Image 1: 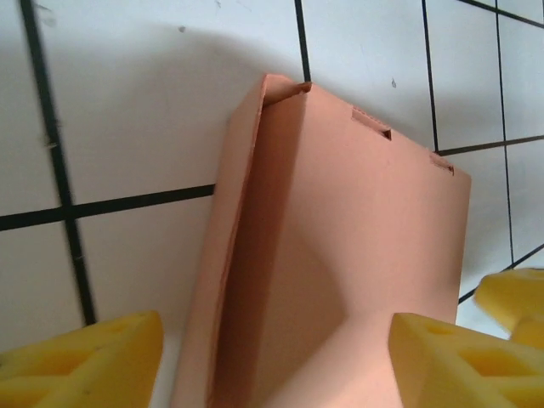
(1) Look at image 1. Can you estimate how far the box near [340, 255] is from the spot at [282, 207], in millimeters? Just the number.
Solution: 25
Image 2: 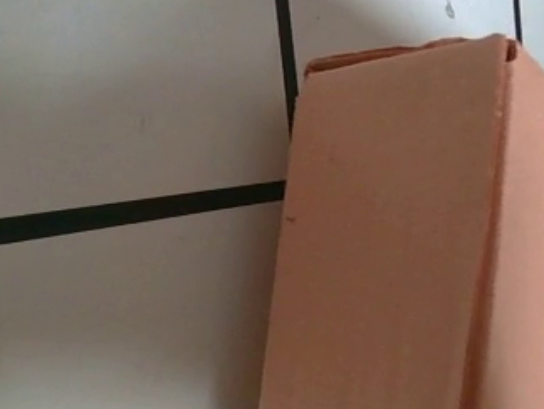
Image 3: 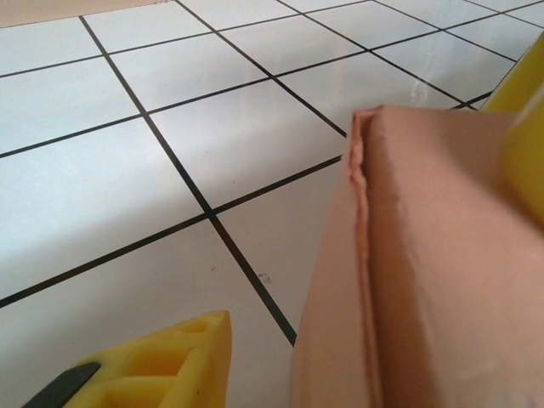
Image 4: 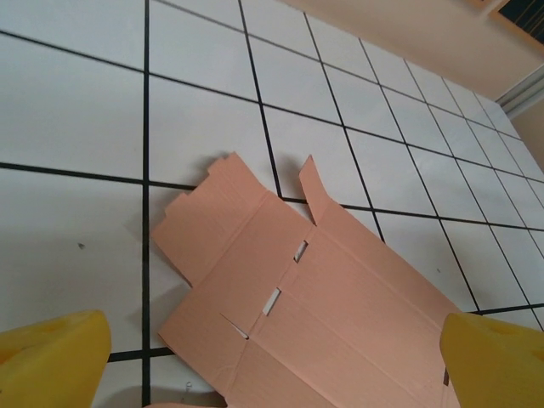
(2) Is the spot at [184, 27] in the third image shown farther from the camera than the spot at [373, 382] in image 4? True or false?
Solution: True
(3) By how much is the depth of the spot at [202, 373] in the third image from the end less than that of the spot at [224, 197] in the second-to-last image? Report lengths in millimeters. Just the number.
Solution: 47
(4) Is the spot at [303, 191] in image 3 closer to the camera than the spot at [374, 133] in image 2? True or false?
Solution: False
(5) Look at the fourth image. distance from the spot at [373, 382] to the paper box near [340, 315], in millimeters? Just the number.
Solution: 46
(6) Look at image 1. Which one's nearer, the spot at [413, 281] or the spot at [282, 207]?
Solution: spot at [282, 207]
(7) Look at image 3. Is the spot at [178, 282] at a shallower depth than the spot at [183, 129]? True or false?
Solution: True
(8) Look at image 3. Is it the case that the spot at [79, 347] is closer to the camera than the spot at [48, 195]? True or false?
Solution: True
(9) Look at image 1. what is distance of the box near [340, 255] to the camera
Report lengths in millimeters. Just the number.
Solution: 100
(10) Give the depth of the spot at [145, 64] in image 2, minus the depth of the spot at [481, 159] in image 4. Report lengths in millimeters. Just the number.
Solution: -377
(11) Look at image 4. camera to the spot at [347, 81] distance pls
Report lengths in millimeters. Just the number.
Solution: 410
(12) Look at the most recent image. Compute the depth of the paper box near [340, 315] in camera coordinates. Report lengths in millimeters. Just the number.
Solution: 231
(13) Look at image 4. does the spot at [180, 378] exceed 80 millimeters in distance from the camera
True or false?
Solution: True
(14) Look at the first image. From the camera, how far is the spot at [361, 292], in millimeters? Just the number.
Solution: 106
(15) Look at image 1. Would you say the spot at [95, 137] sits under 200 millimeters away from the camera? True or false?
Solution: True
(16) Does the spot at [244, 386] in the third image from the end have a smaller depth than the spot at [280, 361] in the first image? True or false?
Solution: False
